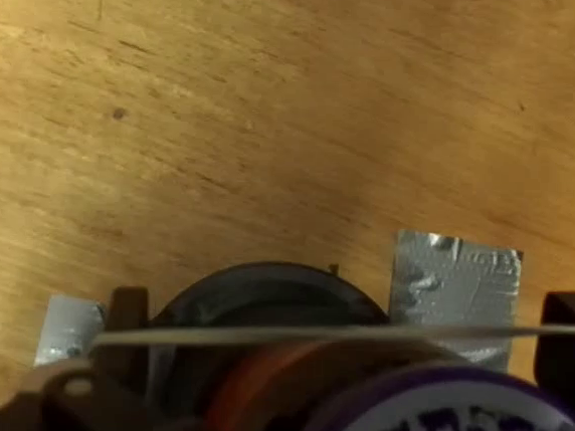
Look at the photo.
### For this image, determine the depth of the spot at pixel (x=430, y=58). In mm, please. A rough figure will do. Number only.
276

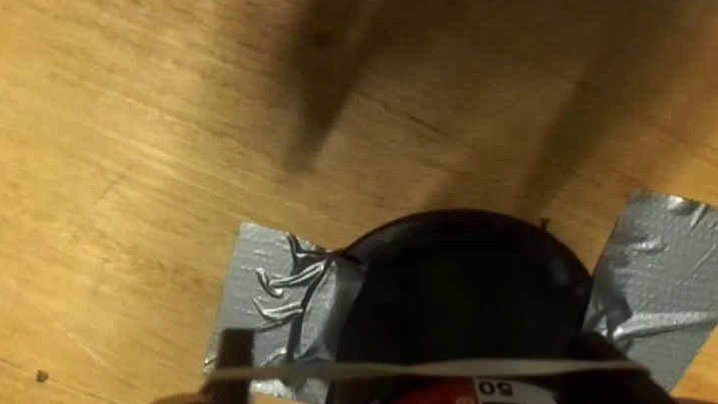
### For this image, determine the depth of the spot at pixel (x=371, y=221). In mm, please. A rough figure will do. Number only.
242

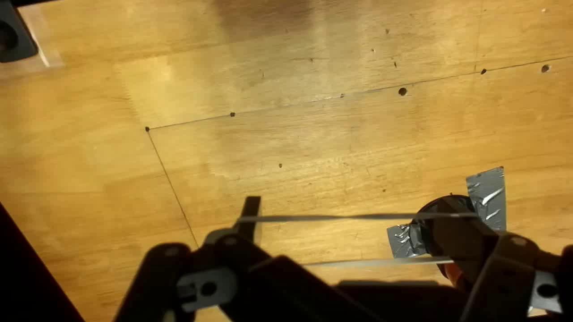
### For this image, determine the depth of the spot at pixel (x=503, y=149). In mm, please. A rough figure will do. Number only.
418

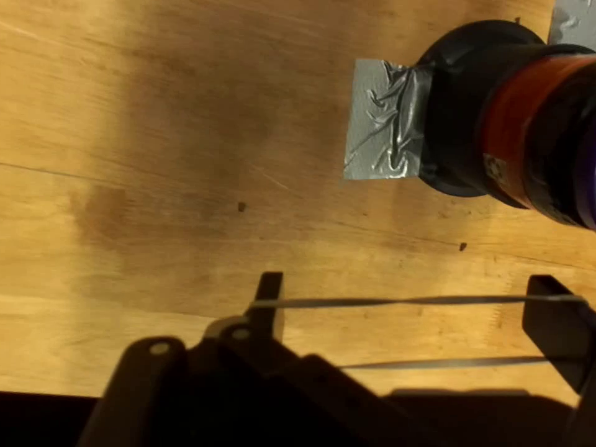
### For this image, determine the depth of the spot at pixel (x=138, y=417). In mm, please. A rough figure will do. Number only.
87

